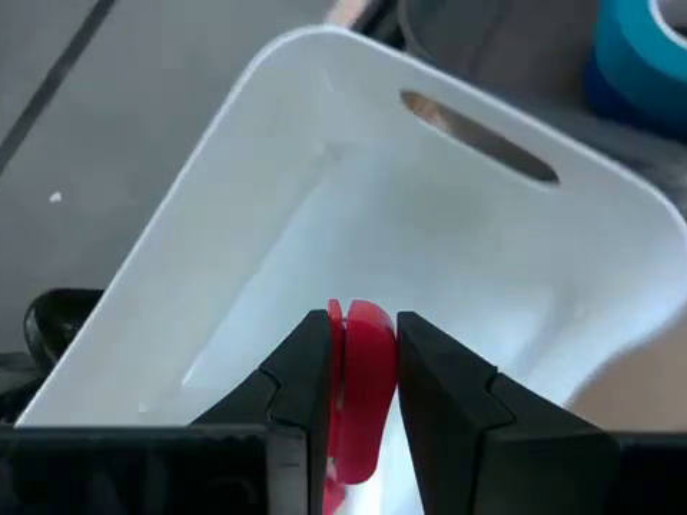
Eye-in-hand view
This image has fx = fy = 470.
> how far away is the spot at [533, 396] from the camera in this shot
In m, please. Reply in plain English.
Measured from the camera, the spot at [533, 396] is 0.068 m away.
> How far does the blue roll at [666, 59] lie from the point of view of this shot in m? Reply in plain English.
The distance between the lens and the blue roll at [666, 59] is 0.143 m.
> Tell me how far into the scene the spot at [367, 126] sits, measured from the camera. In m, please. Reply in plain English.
In this image, the depth of the spot at [367, 126] is roughly 0.194 m.
